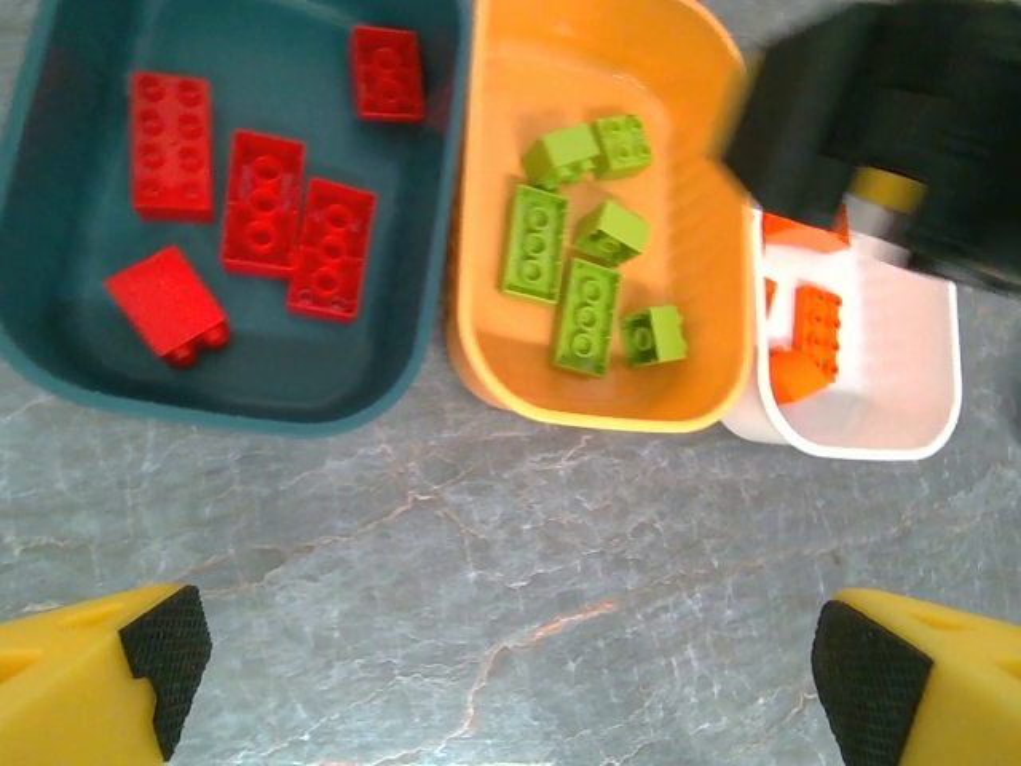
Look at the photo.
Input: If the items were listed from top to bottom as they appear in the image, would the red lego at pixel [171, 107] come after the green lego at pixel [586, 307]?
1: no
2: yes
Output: 1
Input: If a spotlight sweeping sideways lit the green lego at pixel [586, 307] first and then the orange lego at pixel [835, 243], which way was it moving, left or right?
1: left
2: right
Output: 2
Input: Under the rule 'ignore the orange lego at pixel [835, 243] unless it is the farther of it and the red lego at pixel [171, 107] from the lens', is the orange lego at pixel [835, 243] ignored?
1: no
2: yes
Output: 1
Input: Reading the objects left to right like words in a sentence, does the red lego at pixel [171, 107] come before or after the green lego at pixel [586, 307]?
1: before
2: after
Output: 1
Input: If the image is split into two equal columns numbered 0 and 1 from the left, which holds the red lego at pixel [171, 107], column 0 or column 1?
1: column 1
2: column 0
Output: 2
